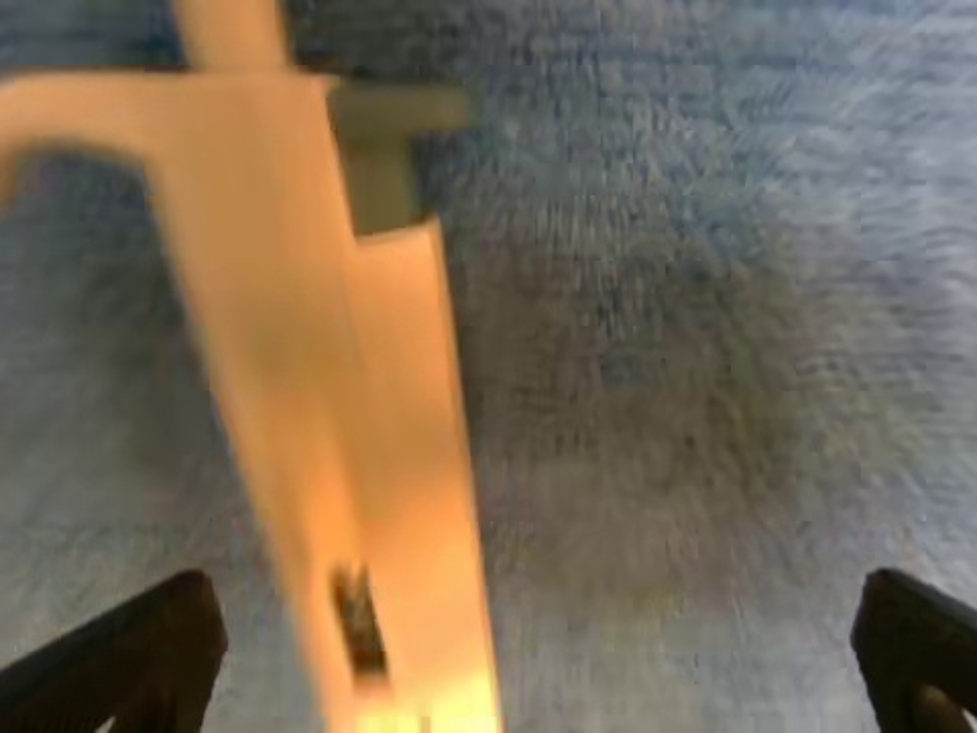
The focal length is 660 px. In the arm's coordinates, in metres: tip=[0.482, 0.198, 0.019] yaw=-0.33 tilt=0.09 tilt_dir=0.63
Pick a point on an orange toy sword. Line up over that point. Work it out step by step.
Orange toy sword: pixel (322, 367)
Where the gripper would land: (525, 513)
Gap right in the image ≈ -0.029 m
Gap up in the image ≈ 0.035 m
Image right, in the arm's axes = (cos(yaw), sin(yaw)) = (cos(-0.33), sin(-0.33)) = (0.946, -0.324)
Image up, in the arm's axes = (-sin(yaw), cos(yaw)) = (0.324, 0.946)
Move = gap right × image right + gap up × image up = -0.029 × (0.946, -0.324) + 0.035 × (0.324, 0.946) = (-0.016, 0.043) m
Goal = tip + move = (0.482, 0.198) + (-0.016, 0.043) = (0.466, 0.241) m
Distance to move = √((-0.016)² + 0.043²) = 0.046 m
Lined up before the move (within 0.02 m)? 0.046 ≥ 0.02, so no
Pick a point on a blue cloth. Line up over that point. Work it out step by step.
Blue cloth: pixel (800, 306)
Where the gripper would land: (525, 513)
Gap right in the image ≈ 0.044 m
Gap up in the image ≈ 0.038 m
Image right, in the arm's axes = (cos(yaw), sin(yaw)) = (cos(-0.33), sin(-0.33)) = (0.946, -0.324)
Image up, in the arm's axes = (-sin(yaw), cos(yaw)) = (0.324, 0.946)
Move = gap right × image right + gap up × image up = 0.044 × (0.946, -0.324) + 0.038 × (0.324, 0.946) = (0.054, 0.022) m
Goal = tip + move = (0.482, 0.198) + (0.054, 0.022) = (0.536, 0.220) m
Distance to move = √(0.054² + 0.022²) = 0.058 m
Lined up before the move (within 0.02 m)? 0.058 ≥ 0.02, so no
